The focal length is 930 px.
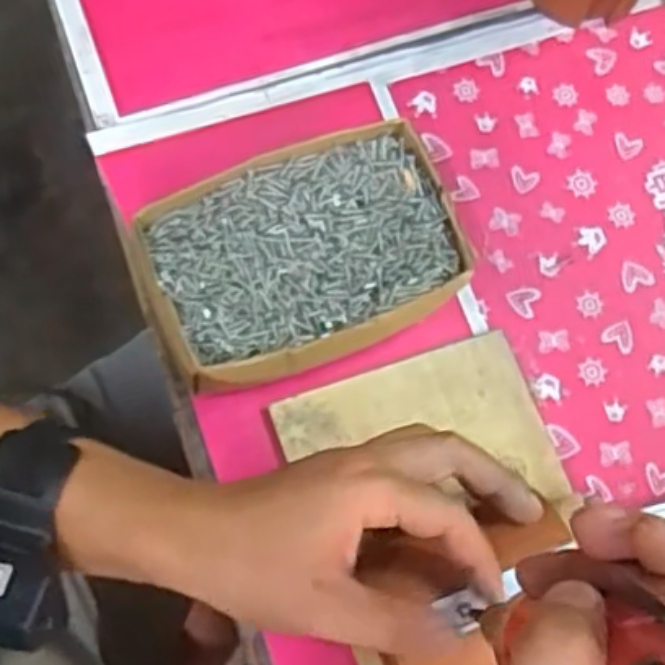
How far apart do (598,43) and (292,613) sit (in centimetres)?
42.7

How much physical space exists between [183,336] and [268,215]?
84mm

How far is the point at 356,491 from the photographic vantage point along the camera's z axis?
1.319 feet

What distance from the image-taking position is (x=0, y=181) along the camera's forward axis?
1.290 metres

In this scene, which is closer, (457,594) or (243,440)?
(457,594)

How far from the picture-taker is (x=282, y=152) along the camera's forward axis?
526 mm

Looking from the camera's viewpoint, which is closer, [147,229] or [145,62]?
[147,229]

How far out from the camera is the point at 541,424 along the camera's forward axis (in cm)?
52.8

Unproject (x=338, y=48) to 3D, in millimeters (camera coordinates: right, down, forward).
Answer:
(3, -183, 603)

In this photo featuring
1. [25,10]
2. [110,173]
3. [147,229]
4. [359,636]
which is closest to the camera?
[359,636]

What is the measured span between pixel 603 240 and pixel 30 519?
0.373 metres

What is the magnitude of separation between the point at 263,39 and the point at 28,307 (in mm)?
761

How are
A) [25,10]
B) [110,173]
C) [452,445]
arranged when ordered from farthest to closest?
[25,10]
[110,173]
[452,445]

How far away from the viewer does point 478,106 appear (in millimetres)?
601

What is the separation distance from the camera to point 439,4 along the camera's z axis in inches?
24.33

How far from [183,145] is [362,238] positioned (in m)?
0.138

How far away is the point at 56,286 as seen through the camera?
1.258m

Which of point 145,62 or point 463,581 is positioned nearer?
point 463,581

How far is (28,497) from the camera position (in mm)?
399

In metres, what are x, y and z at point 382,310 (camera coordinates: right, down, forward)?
(0.027, -0.012, 0.509)

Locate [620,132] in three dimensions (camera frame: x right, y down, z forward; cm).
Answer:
(18.3, -12.7, 60.1)

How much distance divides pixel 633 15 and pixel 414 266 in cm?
25.4

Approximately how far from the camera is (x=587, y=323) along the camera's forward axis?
0.561 metres
